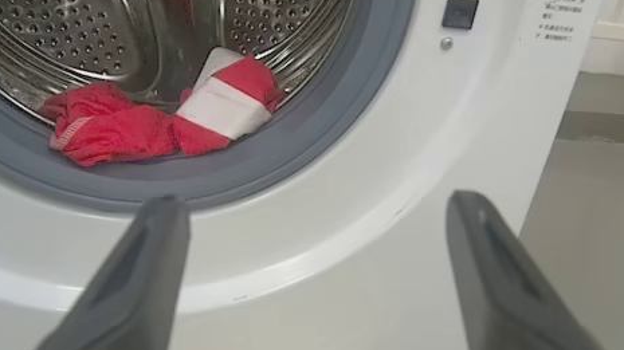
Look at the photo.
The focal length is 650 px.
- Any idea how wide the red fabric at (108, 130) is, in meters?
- My estimate is 0.084 m.
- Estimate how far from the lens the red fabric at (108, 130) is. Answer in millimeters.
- Looks like 476 mm.
